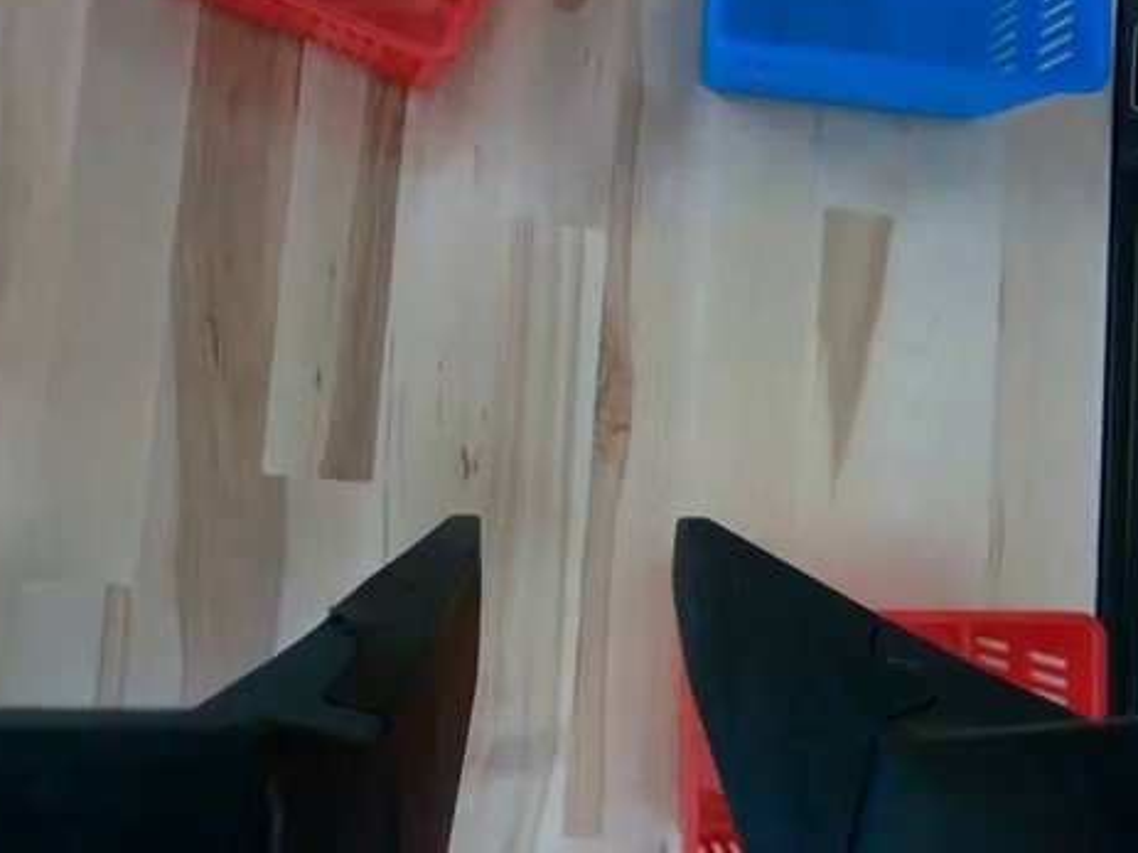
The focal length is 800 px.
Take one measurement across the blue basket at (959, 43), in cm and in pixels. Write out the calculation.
Real span ≈ 15.5 cm
Opposite edges: (704, 43), (1112, 43)
Span in the image = 1112 - 704 = 408 px
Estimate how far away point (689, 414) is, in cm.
34.0
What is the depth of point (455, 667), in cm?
8.2
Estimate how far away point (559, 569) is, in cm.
33.1
